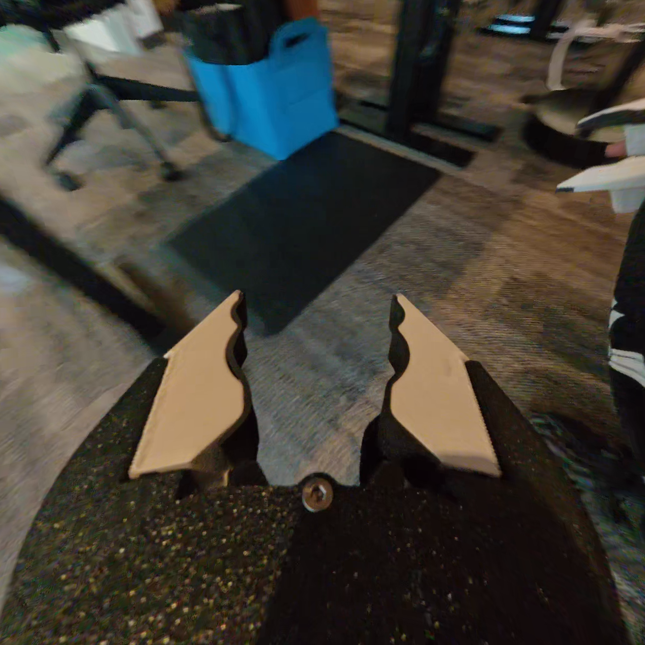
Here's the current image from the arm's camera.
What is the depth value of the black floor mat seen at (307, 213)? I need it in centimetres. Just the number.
82
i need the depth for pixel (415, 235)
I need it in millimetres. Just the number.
747
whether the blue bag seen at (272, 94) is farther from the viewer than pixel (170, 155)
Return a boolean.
False
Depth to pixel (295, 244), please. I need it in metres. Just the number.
0.76
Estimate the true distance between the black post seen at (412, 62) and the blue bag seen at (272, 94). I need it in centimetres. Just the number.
42
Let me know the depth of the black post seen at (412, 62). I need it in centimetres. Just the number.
78
